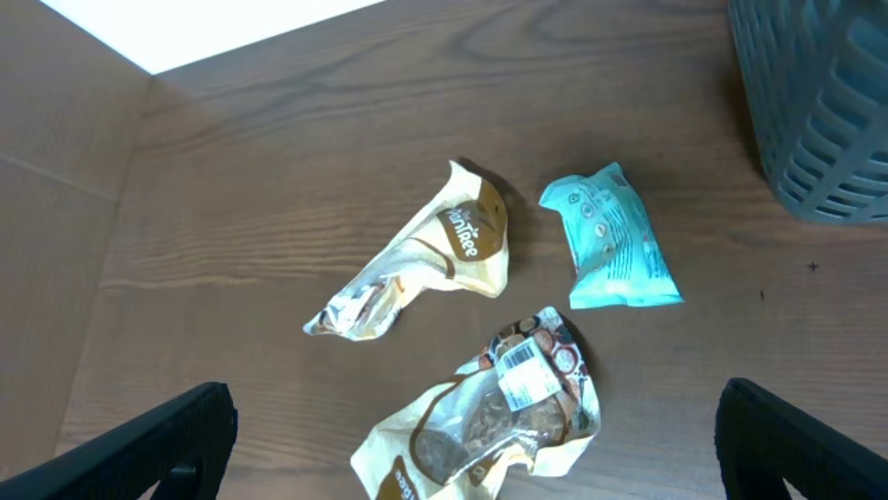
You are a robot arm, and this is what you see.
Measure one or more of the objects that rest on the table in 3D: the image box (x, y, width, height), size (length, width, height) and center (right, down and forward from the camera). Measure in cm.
teal plastic packet: [540, 162, 143, 148], [11.4, 7.3, 4.3], [12.6, -0.6, 35.3] cm
beige brown snack wrapper: [304, 161, 205, 179], [20.1, 11.9, 6.6], [-1.5, 2.6, 39.1] cm

